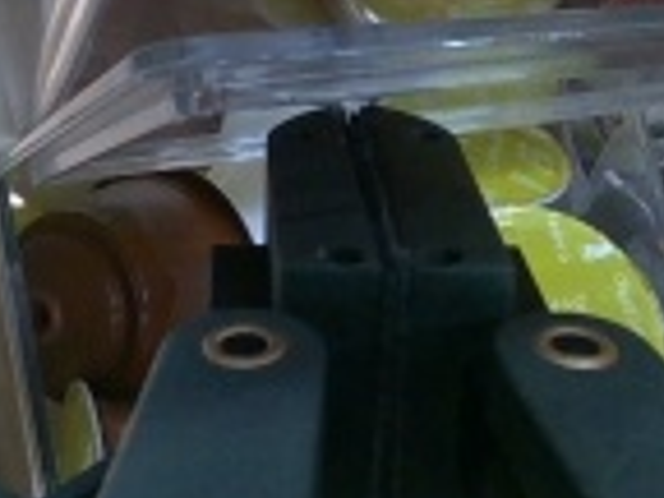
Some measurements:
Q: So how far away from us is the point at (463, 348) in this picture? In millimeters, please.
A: approx. 89 mm
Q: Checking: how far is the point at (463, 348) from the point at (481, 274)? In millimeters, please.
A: approx. 7 mm
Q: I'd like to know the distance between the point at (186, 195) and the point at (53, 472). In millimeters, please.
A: approx. 66 mm
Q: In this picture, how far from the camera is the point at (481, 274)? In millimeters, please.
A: approx. 88 mm
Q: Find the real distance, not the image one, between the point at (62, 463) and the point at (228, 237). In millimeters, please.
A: approx. 54 mm
